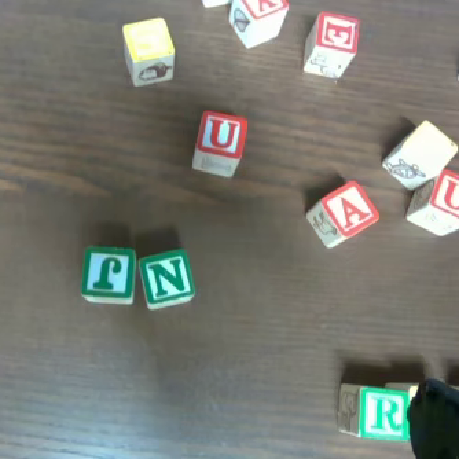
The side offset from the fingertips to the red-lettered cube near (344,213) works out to 4 inches to the right.
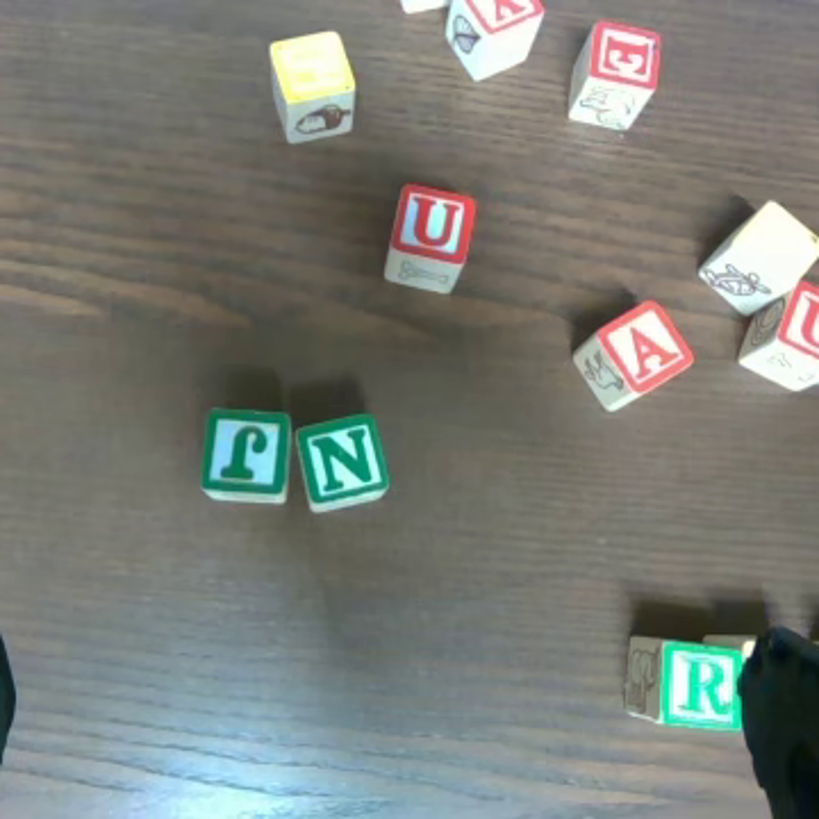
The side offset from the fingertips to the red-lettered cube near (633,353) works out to 4 inches to the right.
